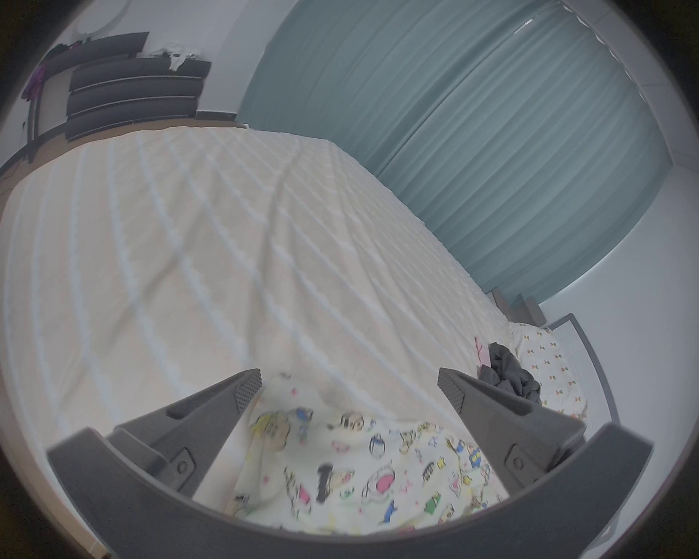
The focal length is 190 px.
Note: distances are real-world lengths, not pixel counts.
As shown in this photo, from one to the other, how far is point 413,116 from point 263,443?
156.5 cm

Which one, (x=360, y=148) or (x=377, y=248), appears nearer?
(x=377, y=248)

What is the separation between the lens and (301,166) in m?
0.563

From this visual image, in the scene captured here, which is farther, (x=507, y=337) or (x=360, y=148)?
(x=360, y=148)

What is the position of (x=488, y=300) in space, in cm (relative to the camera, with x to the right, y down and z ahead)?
(88.8, 12.9, 102.0)

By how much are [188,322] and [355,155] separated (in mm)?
1465

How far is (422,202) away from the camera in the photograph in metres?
1.235

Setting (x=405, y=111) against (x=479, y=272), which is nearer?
(x=405, y=111)

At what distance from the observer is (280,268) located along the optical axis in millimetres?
292

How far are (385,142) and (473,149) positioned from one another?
23.20 inches

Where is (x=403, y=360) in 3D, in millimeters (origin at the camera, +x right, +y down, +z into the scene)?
(104, 151, 330)

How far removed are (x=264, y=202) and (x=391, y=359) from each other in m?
0.392

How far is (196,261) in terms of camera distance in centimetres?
21.4

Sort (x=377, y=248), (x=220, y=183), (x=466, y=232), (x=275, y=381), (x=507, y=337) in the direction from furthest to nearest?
(x=466, y=232) > (x=507, y=337) > (x=377, y=248) > (x=220, y=183) > (x=275, y=381)

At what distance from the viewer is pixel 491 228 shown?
3.636ft

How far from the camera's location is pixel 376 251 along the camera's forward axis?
500mm

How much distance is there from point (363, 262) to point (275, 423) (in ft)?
1.140

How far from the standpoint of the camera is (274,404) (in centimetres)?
17.4

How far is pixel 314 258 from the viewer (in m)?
0.353

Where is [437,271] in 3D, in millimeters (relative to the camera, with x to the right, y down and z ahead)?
(362, -35, 720)

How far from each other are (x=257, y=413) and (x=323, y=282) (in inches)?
8.82

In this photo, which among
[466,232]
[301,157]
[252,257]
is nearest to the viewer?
[252,257]

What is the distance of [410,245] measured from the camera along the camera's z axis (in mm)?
696
